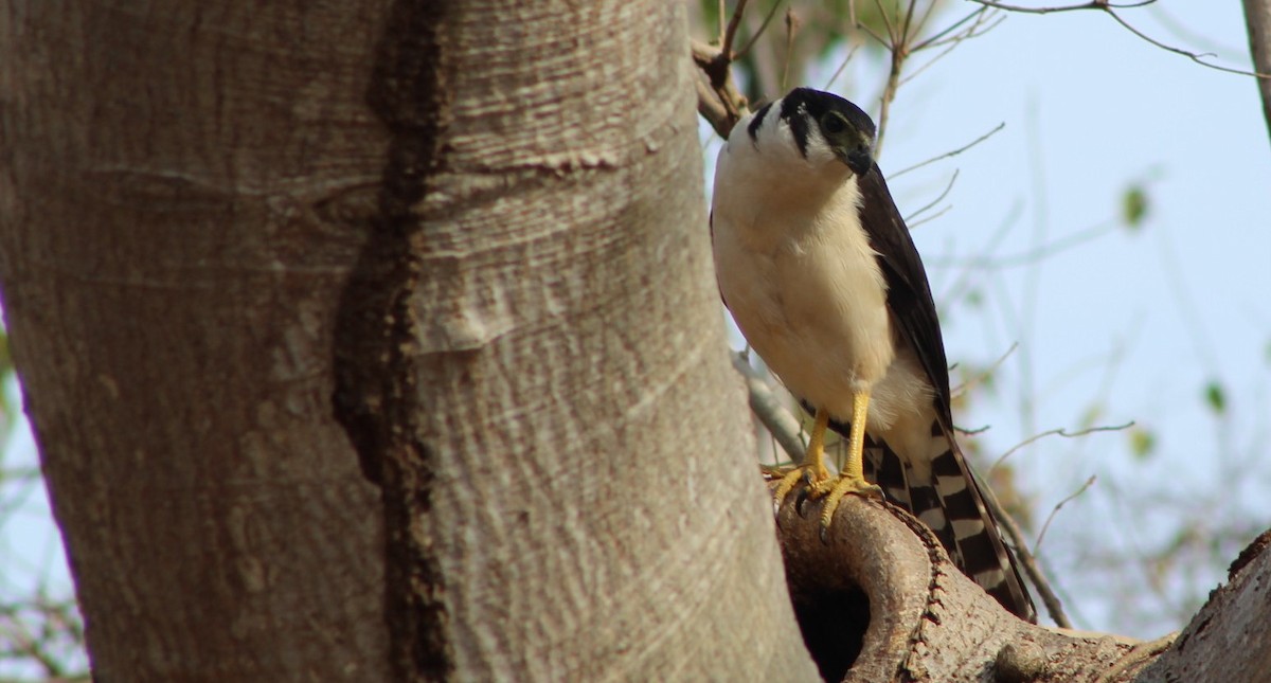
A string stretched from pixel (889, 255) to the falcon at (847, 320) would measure 7 centimetres.
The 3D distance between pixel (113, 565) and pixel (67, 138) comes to 19 centimetres.
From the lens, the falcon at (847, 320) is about 157 centimetres away.
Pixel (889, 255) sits 159 centimetres from the camera.
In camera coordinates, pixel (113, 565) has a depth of 89 centimetres.
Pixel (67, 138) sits 86 centimetres from the camera.
